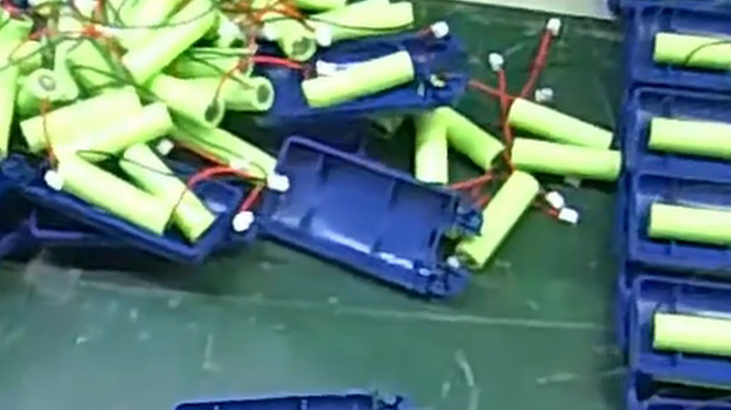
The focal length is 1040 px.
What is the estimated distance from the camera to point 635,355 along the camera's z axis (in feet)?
1.35

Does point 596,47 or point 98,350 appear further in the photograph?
point 596,47

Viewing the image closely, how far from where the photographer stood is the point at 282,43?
457 millimetres

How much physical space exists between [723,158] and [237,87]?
216mm

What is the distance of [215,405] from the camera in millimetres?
413

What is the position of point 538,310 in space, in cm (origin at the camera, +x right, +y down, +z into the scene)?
(7.4, 4.5, 44.5)

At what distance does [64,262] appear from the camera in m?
0.46

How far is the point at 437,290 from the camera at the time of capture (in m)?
0.44

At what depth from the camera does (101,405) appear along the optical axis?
1.387 feet

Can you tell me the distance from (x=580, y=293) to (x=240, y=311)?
0.15 m

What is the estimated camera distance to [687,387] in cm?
40.6

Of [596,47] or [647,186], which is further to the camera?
[596,47]

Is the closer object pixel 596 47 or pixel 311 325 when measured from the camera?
pixel 311 325

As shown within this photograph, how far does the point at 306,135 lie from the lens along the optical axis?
0.45 meters

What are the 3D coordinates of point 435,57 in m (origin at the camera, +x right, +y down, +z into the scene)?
(0.031, -0.066, 0.462)

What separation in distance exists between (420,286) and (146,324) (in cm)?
11.6

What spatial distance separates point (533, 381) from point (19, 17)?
280 mm

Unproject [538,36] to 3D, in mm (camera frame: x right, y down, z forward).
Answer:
(88, -86, 523)

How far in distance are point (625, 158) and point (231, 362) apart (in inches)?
7.63

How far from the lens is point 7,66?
1.492 ft

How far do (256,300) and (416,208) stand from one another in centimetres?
7.9
